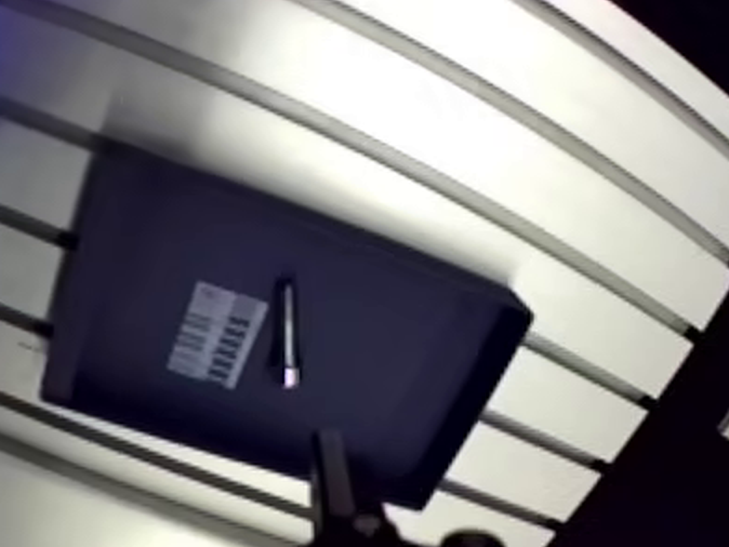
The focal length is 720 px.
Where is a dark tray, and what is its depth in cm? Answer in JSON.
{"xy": [410, 324], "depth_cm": 34.9}
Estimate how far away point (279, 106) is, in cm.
31.4
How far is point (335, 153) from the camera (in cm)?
31.5
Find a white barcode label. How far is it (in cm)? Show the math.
Position in the image: (224, 317)
Edges: (182, 324), (249, 348)
Size in pixels = √((249 - 182)² + (348 - 324)²) = 71 px
True size ≈ 3.5 cm
Depth = focal length · true size / size in pixels = 720 · 3.5 / 71 = 35.5 cm
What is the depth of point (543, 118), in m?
0.312
